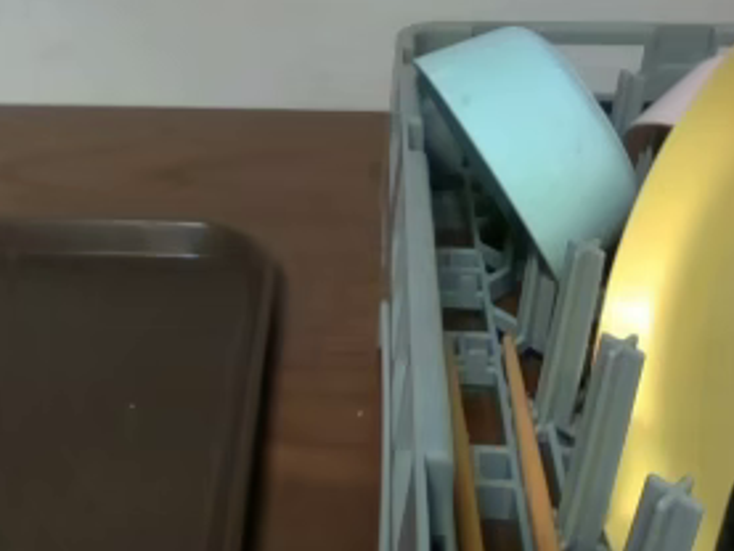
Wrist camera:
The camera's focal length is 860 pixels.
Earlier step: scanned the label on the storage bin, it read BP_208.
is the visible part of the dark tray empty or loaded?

empty

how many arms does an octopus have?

An octopus has eight arms.

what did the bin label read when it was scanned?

The bin label read BP_208.

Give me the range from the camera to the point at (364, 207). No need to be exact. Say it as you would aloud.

Forty-nine centimetres.

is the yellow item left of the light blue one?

no, it's to the right

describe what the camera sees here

A grey dish rack holding a light blue bowl, a large yellow item and two thin sticks or handles sits on a brown wood-look surface next to a dark tray.

